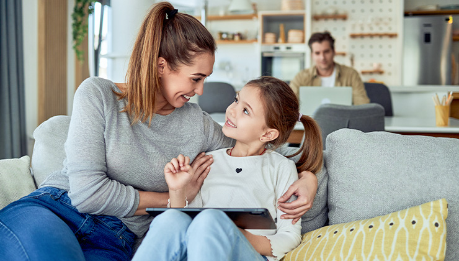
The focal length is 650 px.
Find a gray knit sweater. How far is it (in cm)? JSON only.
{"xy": [124, 152], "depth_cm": 204.4}
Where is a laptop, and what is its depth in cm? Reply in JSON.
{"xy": [322, 97], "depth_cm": 344.9}
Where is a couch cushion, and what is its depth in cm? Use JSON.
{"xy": [49, 146], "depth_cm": 230.8}
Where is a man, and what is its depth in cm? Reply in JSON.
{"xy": [329, 70], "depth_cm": 402.8}
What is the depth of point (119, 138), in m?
2.044
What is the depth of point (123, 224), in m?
2.064
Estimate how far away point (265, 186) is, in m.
2.101
